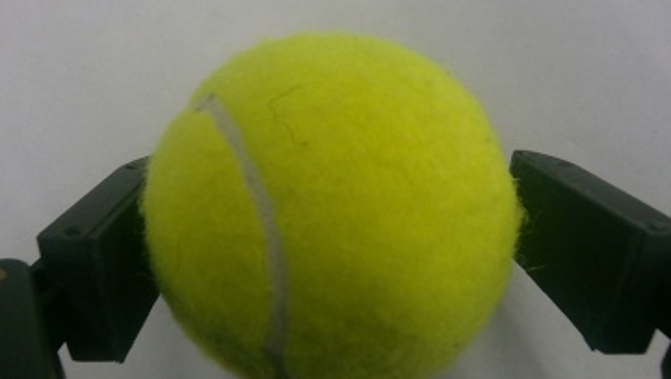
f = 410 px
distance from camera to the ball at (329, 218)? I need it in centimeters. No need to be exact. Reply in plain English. The distance between the lens and the ball at (329, 218) is 5 cm.
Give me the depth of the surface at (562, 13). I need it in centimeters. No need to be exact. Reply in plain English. In camera coordinates, the surface at (562, 13) has a depth of 12 cm.
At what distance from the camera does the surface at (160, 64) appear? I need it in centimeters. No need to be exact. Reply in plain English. The surface at (160, 64) has a depth from the camera of 12 cm.
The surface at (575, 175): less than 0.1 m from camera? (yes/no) Yes.
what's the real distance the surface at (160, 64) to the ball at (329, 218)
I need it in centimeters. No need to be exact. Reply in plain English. The surface at (160, 64) and the ball at (329, 218) sit about 9 cm from each other.
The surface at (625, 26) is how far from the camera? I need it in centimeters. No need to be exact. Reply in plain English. In camera coordinates, the surface at (625, 26) has a depth of 12 cm.
